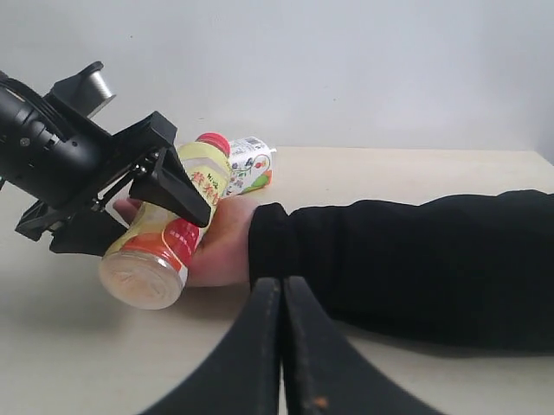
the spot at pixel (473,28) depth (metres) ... 0.587
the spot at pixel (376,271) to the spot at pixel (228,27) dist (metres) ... 0.432
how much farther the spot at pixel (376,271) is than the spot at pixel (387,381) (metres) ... 0.241
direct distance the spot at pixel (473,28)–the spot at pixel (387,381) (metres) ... 0.627
